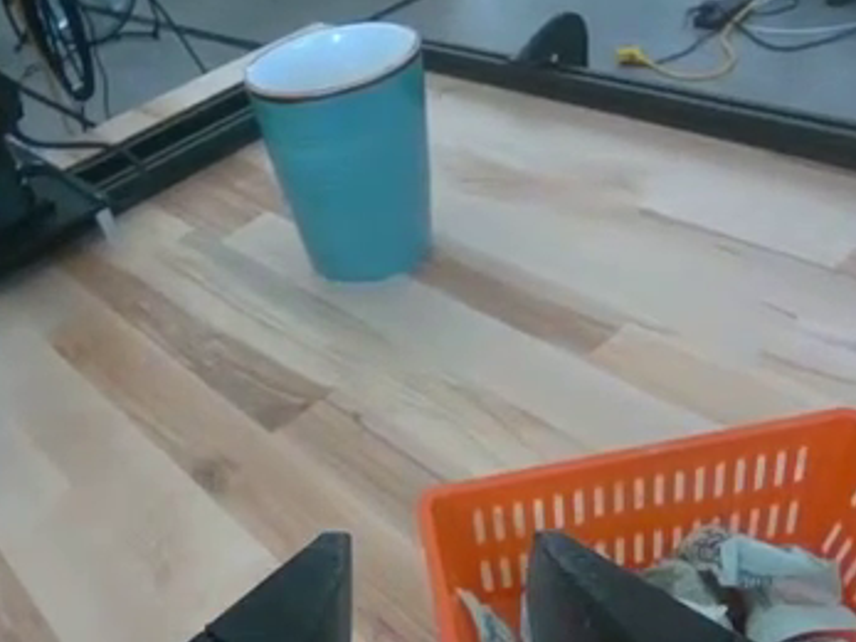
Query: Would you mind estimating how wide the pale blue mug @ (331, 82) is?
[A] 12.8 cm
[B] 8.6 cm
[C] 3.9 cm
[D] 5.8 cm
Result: B
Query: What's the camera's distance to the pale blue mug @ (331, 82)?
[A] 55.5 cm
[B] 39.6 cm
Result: B
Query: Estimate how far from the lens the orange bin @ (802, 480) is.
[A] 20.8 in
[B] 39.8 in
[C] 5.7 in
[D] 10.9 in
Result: D
